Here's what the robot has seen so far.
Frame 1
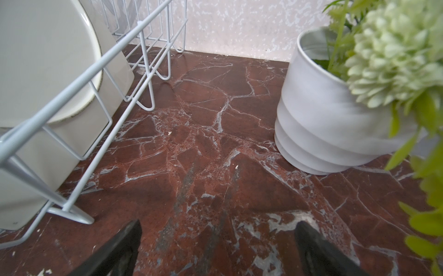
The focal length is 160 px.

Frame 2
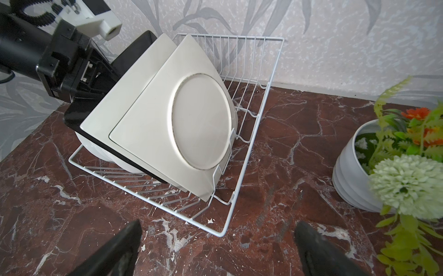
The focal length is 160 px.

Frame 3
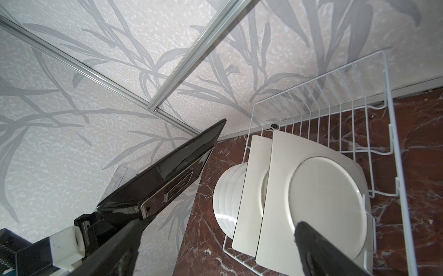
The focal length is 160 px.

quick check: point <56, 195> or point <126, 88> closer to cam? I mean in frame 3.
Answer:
point <56, 195>
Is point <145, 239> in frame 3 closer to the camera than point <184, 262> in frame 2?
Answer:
no
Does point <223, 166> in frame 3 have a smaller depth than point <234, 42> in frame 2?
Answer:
no
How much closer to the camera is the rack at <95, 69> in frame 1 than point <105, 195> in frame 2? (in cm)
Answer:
29 cm
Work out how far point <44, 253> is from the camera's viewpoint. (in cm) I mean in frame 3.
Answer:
16 cm
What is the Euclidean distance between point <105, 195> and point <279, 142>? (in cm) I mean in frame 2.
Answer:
45 cm
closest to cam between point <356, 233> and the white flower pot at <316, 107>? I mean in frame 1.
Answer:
the white flower pot at <316, 107>
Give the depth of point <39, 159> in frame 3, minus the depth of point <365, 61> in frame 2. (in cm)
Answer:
19 cm
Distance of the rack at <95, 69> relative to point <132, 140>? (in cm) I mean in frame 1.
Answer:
12 cm
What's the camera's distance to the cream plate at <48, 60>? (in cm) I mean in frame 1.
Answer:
13 cm
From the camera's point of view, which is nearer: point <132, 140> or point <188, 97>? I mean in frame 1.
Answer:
point <132, 140>
